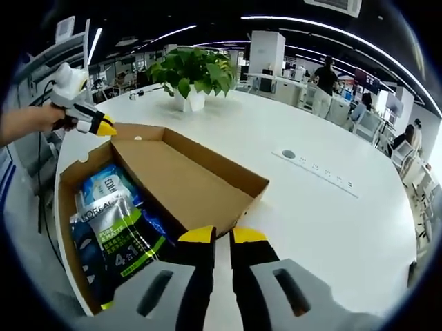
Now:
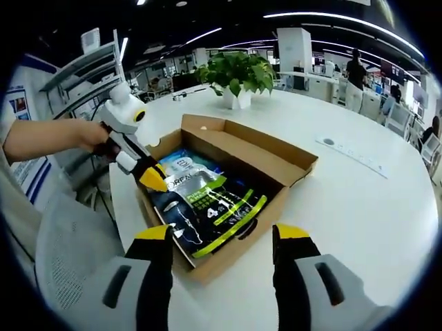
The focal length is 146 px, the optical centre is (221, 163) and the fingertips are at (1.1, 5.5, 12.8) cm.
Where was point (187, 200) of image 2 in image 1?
[99, 239]
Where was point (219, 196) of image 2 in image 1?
[129, 239]
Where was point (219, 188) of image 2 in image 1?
[131, 227]
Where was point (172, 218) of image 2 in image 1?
[86, 259]
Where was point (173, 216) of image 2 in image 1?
[87, 257]
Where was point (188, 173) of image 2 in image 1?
[108, 200]
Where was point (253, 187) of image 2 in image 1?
[165, 234]
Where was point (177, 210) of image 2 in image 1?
[90, 250]
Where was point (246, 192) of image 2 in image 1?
[158, 239]
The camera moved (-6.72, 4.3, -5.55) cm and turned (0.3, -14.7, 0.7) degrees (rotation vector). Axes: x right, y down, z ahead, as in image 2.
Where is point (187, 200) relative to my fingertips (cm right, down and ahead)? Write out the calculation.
In image 1: (99, 239)
Lens distortion: too large to triangulate
Estimated depth ≈ 20.2 cm
Right of the camera ≈ -5.0 cm
Down from the camera ≈ 5.4 cm
From the fingertips = (right, down, depth) − fingertips = (-5.0, 5.4, 20.2) − (1.1, 5.5, 12.8) = (-6.1, -0.1, 7.4) cm
If I closed now, would that point be between the fingertips? no
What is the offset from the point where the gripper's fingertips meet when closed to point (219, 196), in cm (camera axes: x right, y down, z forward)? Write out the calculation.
In image 1: (129, 239)
Lens distortion: too large to triangulate
Estimated depth ≈ 20.5 cm
Right of the camera ≈ -0.4 cm
Down from the camera ≈ 4.9 cm
From the fingertips = (right, down, depth) − fingertips = (-0.4, 4.9, 20.5) − (1.1, 5.5, 12.8) = (-1.5, -0.6, 7.7) cm
If I closed now, would that point be between the fingertips? no
